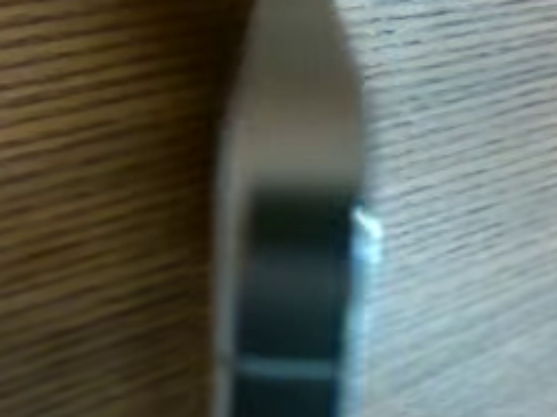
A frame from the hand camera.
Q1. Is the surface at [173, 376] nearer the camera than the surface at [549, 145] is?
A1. Yep

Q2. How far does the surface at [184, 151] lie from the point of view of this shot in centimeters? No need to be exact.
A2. Approx. 10 cm

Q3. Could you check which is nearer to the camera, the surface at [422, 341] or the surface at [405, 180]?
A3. The surface at [405, 180]

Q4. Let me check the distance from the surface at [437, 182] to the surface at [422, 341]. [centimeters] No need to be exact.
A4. Approx. 4 cm

